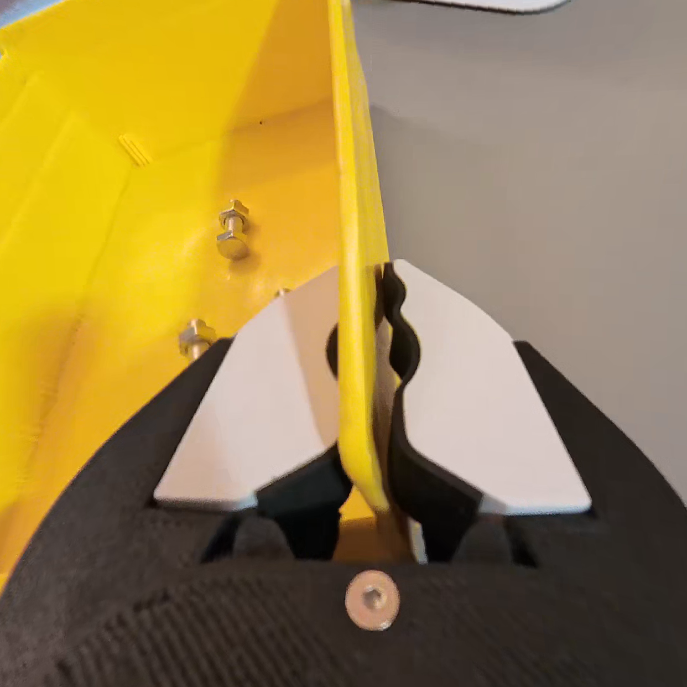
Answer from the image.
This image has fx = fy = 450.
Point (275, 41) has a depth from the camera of 25.5 cm.
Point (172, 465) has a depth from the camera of 7.4 cm.
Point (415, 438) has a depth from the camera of 7.6 cm.
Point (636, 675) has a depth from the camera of 4.7 cm.
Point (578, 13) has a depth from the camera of 26.1 cm.
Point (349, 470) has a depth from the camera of 8.0 cm.
